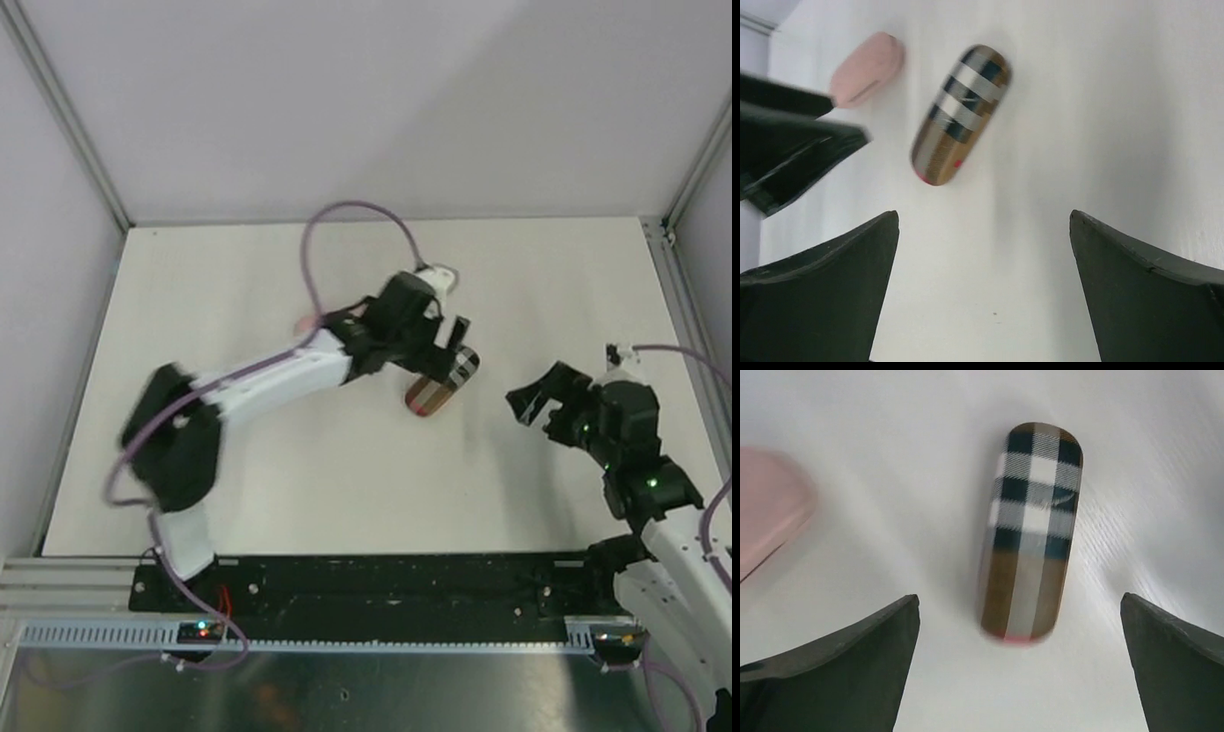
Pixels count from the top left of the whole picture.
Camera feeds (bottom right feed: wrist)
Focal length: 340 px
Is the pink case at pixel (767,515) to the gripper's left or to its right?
The pink case at pixel (767,515)? left.
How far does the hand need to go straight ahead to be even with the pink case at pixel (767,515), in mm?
91 mm.
